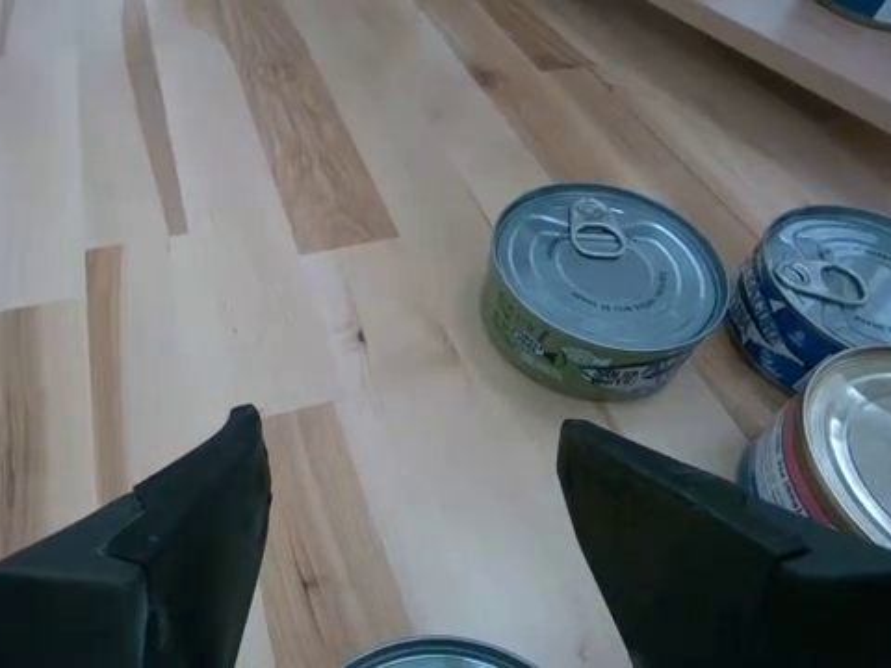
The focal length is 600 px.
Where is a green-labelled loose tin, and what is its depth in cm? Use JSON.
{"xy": [606, 288], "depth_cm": 21.4}
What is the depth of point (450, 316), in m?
0.24
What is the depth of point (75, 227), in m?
0.26
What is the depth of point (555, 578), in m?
0.18
